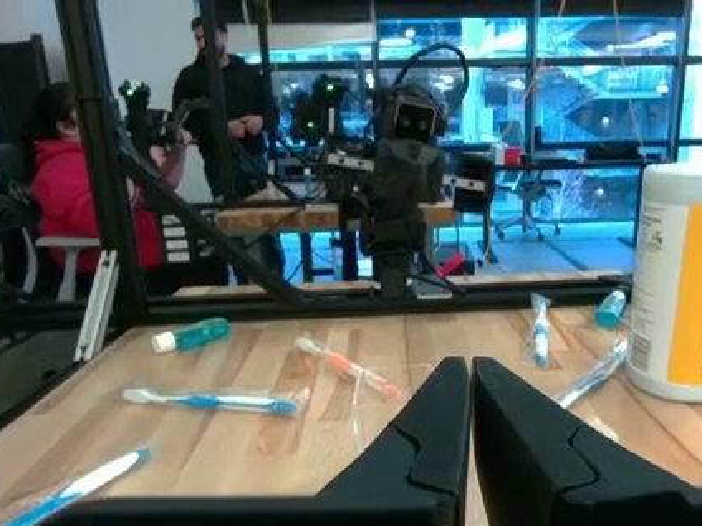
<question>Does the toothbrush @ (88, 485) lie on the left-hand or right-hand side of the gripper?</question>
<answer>left</answer>
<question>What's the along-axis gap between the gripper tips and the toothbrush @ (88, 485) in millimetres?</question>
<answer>approx. 221 mm</answer>
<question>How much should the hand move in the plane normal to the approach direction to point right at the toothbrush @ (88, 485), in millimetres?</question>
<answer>left 258 mm / down 213 mm</answer>
